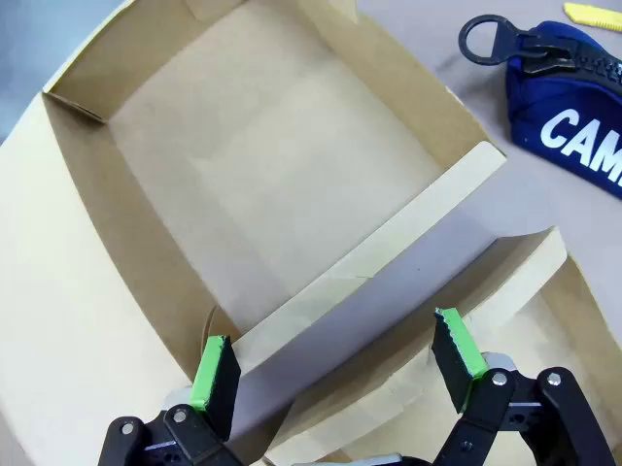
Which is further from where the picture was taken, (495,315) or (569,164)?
(569,164)

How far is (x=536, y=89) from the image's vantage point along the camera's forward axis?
0.175 meters

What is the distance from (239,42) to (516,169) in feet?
0.788

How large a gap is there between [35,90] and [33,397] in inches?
13.09

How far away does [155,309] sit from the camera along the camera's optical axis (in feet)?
0.569

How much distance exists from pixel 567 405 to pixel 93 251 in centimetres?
21.8

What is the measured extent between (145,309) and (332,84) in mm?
198

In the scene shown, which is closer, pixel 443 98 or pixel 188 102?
pixel 443 98

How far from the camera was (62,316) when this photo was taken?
16.5 centimetres

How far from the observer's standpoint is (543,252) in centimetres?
13.9

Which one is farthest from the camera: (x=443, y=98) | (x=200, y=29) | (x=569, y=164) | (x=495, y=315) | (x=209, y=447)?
(x=200, y=29)

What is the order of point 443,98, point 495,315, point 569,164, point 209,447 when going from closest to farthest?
point 209,447 < point 495,315 < point 443,98 < point 569,164

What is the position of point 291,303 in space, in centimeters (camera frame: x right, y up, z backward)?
(-0.9, -2.9, -15.3)

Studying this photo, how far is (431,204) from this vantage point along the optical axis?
14.8 centimetres

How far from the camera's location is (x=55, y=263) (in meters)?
0.169

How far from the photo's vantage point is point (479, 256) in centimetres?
22.4

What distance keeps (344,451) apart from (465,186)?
203 mm

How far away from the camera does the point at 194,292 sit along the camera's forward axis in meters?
0.227

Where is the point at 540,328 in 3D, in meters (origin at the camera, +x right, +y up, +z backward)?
(0.170, -0.067, -0.216)

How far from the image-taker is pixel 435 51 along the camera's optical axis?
0.784 ft

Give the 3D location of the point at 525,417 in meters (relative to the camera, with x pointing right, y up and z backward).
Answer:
(0.065, -0.054, -0.083)

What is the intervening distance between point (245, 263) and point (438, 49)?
0.223 metres

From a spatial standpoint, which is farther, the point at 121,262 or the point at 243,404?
the point at 243,404
